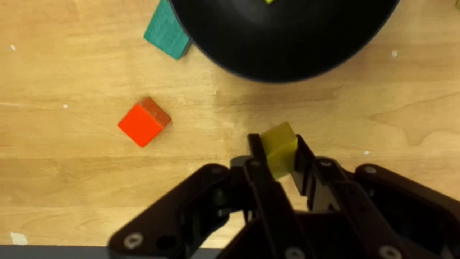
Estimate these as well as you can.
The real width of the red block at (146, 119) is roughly 4.4 cm.
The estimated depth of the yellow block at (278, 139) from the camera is 15.6 cm.
